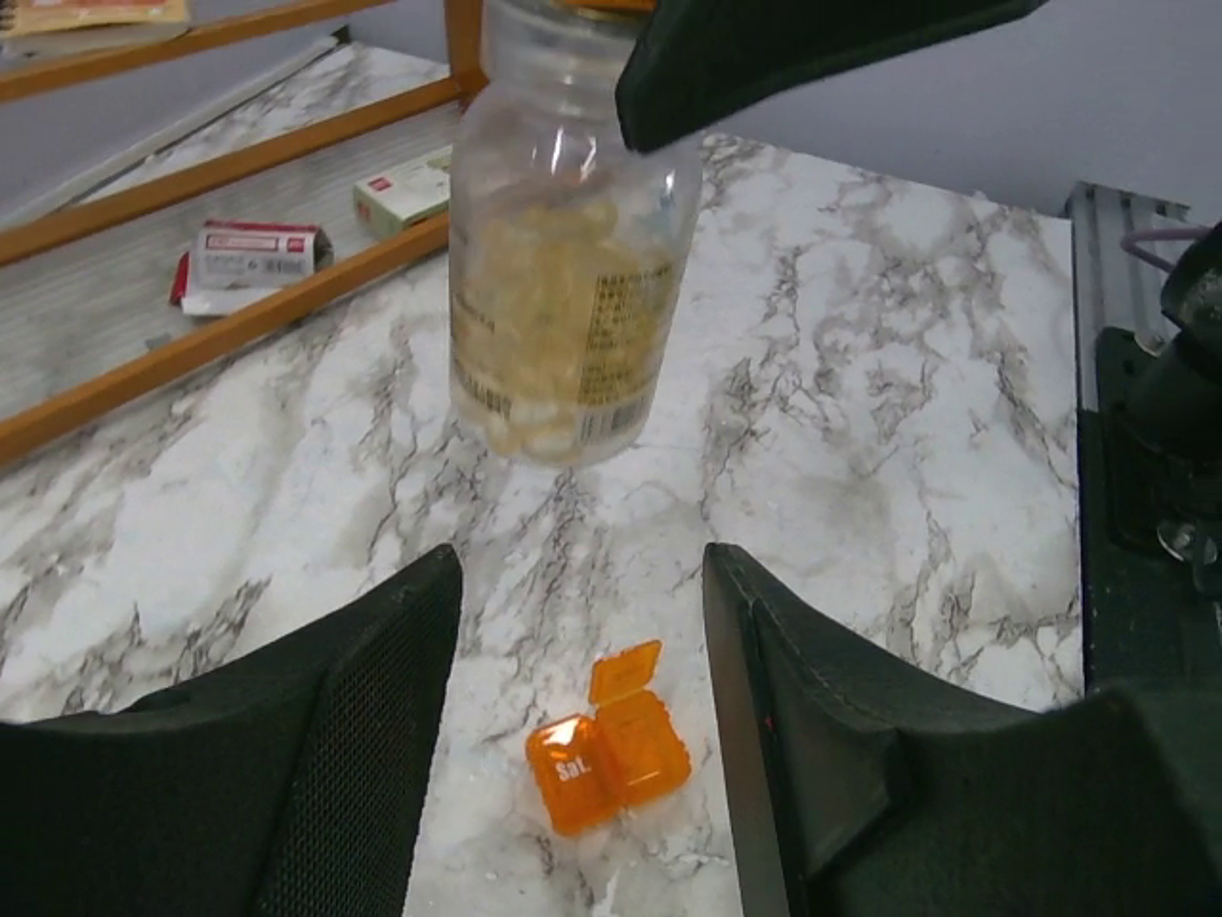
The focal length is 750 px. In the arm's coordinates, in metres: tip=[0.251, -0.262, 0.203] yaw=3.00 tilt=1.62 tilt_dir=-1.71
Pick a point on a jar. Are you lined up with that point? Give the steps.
Jar: pixel (569, 228)
Going straight down, the gripper lands at: (574, 832)
Gap right in the picture ≈ -0.004 m
Gap up in the picture ≈ 0.036 m
Picture right, in the arm's axes = (cos(yaw), sin(yaw)) = (cos(3.00), sin(3.00)) = (-0.990, 0.141)
Picture up, in the arm's axes = (-sin(yaw), cos(yaw)) = (-0.141, -0.990)
Move = gap right × picture right + gap up × picture up = -0.004 × (-0.990, 0.141) + 0.036 × (-0.141, -0.990) = (-0.001, -0.036) m
New position = tip + move = (0.251, -0.262) + (-0.001, -0.036) = (0.250, -0.298) m
Length of the move = √((-0.001)² + (-0.036)²) = 0.036 m
Lined up (within 0.02 m)? 0.036 ≥ 0.02, so no
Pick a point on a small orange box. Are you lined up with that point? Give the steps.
Small orange box: pixel (600, 765)
Going straight down, the gripper lands at: (574, 832)
Gap right in the picture ≈ 0.009 m
Gap up in the picture ≈ 0.022 m
Picture right, in the arm's axes = (cos(yaw), sin(yaw)) = (cos(3.00), sin(3.00)) = (-0.990, 0.141)
Picture up, in the arm's axes = (-sin(yaw), cos(yaw)) = (-0.141, -0.990)
Move = gap right × picture right + gap up × picture up = 0.009 × (-0.990, 0.141) + 0.022 × (-0.141, -0.990) = (-0.012, -0.021) m
New position = tip + move = (0.251, -0.262) + (-0.012, -0.021) = (0.239, -0.283) m
Length of the move = √((-0.012)² + (-0.021)²) = 0.024 m
Lined up (within 0.02 m)? 0.024 ≥ 0.02, so no
